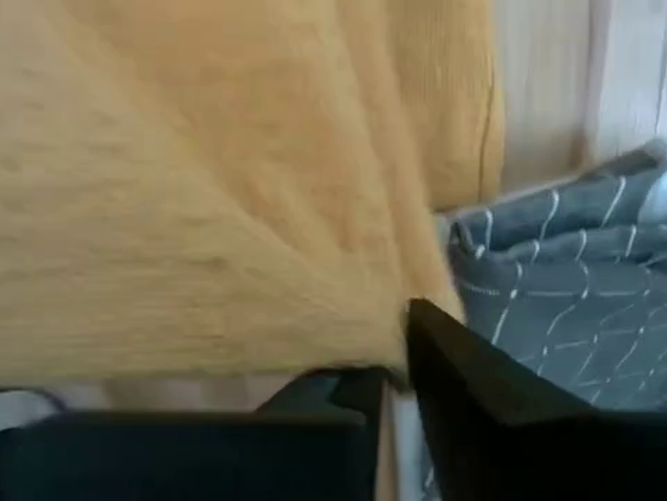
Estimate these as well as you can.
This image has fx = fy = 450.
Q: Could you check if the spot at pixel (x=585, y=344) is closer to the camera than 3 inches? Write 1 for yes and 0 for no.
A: 0
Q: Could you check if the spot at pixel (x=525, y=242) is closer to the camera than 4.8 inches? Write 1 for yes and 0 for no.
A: 0
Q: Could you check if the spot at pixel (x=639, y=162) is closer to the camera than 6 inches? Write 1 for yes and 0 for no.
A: 0
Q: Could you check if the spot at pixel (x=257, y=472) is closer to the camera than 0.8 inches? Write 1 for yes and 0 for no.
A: 0
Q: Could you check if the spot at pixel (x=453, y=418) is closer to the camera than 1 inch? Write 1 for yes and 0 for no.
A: 0
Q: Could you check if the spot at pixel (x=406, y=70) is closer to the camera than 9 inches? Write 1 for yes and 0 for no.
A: 1
